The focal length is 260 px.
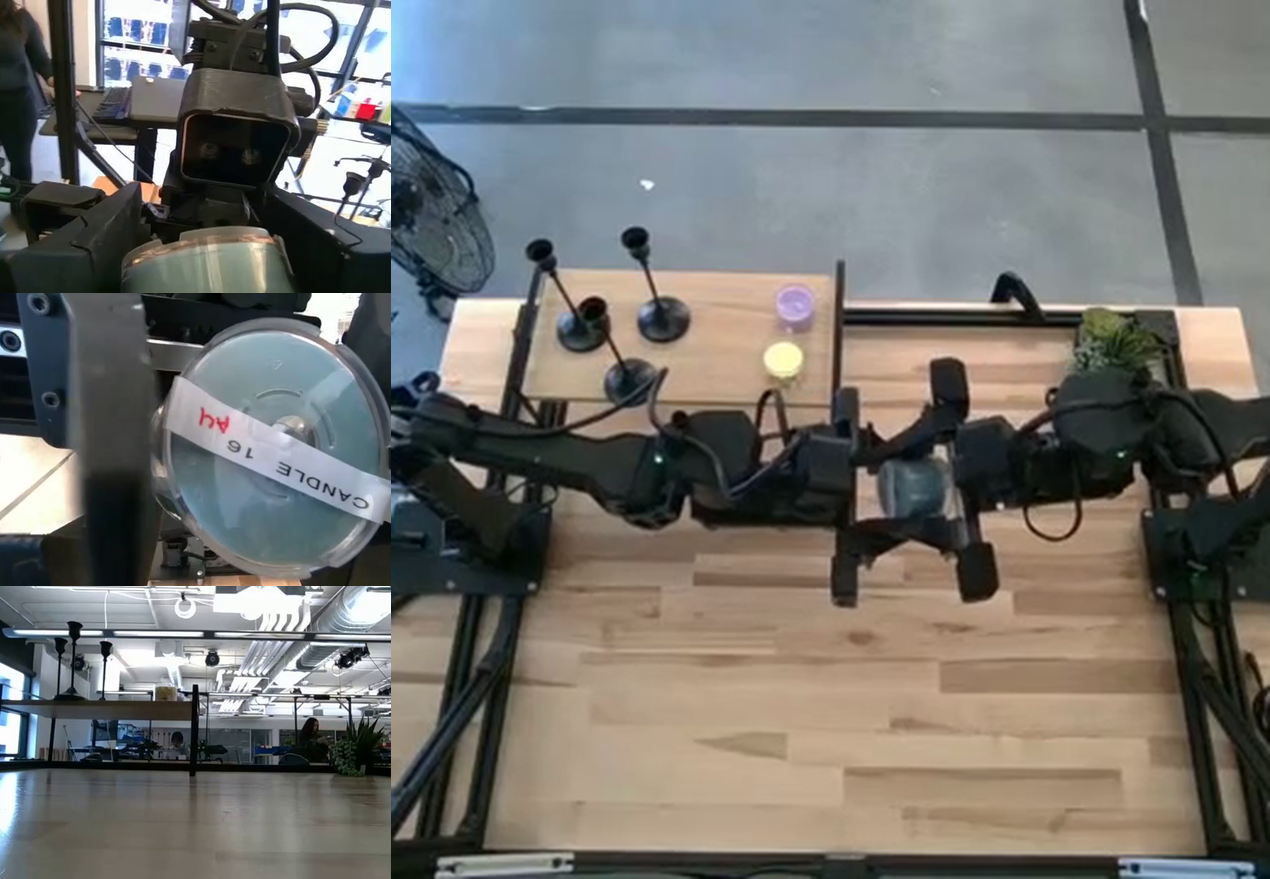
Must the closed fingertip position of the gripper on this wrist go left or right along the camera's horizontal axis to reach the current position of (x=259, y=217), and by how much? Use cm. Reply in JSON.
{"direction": "right", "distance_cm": 2.2}

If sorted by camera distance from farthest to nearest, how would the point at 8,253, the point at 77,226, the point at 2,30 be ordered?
the point at 2,30 > the point at 77,226 > the point at 8,253

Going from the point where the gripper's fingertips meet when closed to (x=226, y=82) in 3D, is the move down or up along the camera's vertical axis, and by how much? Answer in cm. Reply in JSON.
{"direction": "up", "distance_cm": 4.7}

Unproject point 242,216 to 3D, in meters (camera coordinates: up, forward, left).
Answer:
(-0.034, 0.131, -0.023)

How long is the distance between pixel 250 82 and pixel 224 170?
0.042m

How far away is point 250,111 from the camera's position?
0.110 m

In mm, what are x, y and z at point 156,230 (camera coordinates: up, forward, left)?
(-41, 127, 19)

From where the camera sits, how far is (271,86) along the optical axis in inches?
4.69

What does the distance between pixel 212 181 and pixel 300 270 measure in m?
0.062

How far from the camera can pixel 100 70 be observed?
3326mm

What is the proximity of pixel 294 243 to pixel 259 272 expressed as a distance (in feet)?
0.056

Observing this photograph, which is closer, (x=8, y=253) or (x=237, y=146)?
(x=8, y=253)

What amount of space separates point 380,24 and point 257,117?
397.6 cm

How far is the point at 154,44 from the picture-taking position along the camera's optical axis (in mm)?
3231

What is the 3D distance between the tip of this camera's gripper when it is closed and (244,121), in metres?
0.034

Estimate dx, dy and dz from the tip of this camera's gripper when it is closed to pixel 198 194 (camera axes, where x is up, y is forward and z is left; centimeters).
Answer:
(-0.6, 2.7, 0.2)

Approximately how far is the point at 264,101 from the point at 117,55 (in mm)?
3500

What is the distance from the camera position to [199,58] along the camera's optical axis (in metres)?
0.171

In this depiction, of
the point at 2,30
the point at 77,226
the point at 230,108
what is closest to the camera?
the point at 77,226

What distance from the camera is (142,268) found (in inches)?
2.78

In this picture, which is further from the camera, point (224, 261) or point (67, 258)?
point (224, 261)

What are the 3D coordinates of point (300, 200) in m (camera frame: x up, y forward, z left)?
(-0.018, 0.088, -0.034)

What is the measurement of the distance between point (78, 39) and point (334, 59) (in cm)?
313.1

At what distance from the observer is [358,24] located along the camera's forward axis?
3203 mm

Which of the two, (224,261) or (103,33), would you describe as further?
(103,33)

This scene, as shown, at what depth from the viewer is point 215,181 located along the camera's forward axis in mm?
133

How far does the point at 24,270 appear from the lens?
34 millimetres
